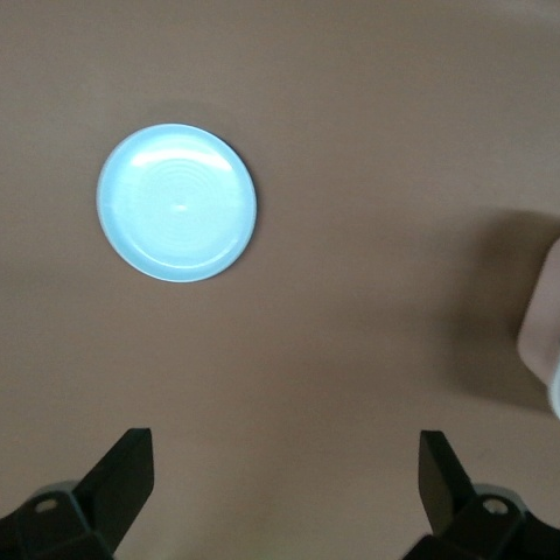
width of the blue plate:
18.8 cm
